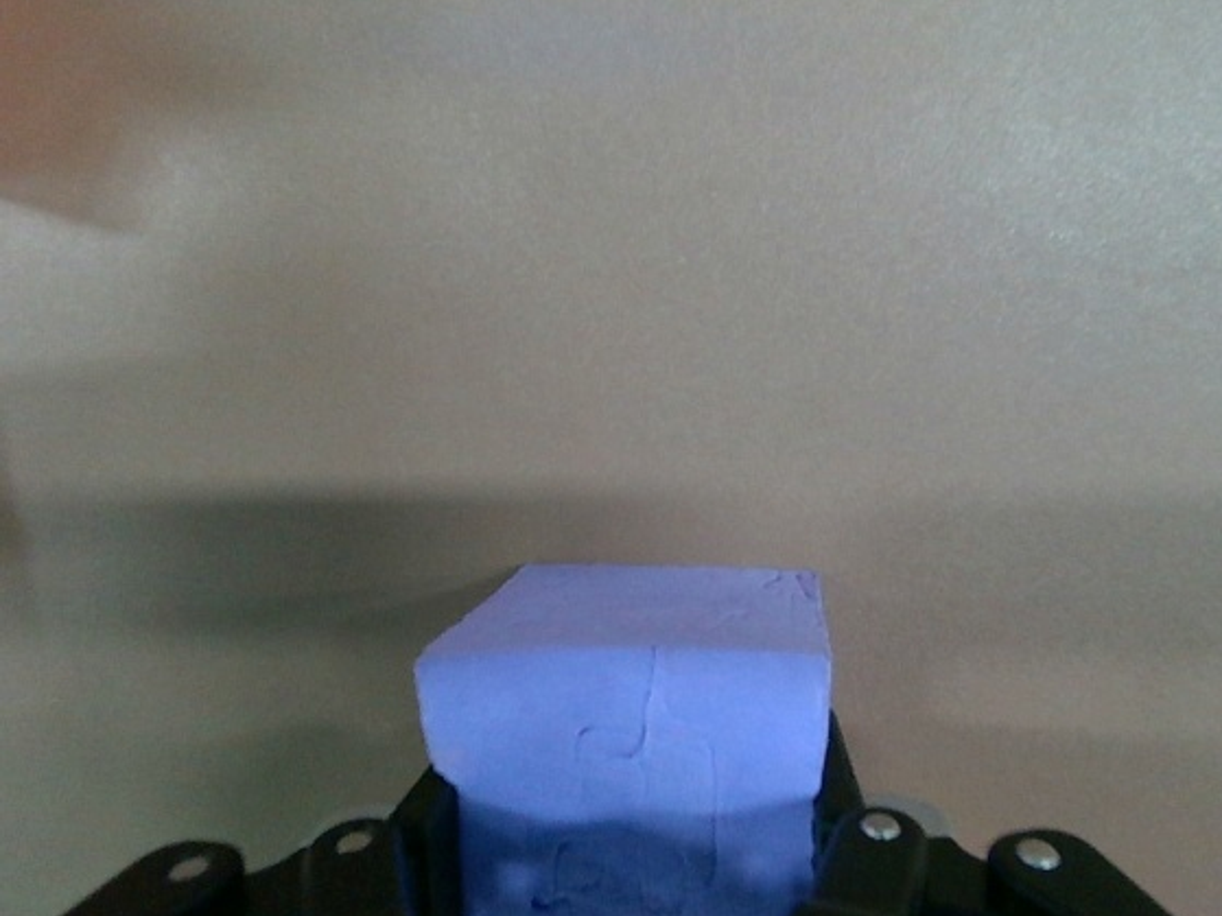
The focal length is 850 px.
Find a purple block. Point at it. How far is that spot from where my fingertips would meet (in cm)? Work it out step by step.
Where the fingertips would meet: at (649, 746), depth ~ 16.4 cm
Purple block: at (624, 718), depth ~ 12.0 cm
Ahead = object depth - fingertip depth = 12.0 - 16.4 = -4.4 cm
Right of the fingertips ~ -0.1 cm
Down from the fingertips ~ -2.0 cm
Straight-line distance = sqrt(ahead**2 + right**2 + down**2) = sqrt((-4.4)**2 + (-0.1)**2 + (-2.0)**2) = 4.8 cm
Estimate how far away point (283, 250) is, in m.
0.18
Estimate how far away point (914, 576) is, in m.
0.18
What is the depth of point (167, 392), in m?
0.19
